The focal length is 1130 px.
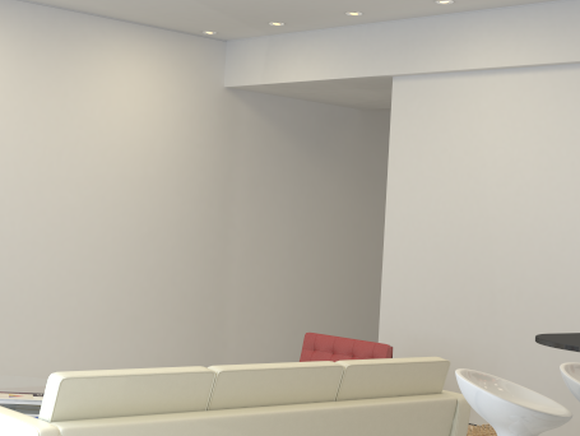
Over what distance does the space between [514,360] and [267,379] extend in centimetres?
358

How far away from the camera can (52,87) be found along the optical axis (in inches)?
355

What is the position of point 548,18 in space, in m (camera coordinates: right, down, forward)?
(1.78, -1.38, 7.94)

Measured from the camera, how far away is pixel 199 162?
1016cm

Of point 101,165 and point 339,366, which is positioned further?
point 101,165

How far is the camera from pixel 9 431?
4226 millimetres

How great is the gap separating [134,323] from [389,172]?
2.57m

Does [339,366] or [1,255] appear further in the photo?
[1,255]

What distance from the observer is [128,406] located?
14.7 ft

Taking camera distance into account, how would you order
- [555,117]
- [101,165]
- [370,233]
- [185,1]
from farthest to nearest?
[370,233]
[101,165]
[185,1]
[555,117]

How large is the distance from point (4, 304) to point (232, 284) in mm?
2418

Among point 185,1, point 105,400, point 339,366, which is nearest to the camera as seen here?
point 105,400

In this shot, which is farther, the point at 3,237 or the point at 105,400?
the point at 3,237

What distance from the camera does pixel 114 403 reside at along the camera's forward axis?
174 inches

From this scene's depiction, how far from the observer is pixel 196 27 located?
9.69 m

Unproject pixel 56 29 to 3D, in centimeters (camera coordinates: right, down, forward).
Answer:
(-190, -153, 903)

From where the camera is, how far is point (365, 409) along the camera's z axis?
17.5 ft

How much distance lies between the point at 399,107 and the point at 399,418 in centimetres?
390

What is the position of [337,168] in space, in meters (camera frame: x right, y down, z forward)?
(0.47, -0.50, 11.42)

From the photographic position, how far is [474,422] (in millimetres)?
8337

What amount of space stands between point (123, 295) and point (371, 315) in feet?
10.5

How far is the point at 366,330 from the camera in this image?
1182cm

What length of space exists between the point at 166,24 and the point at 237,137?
137cm
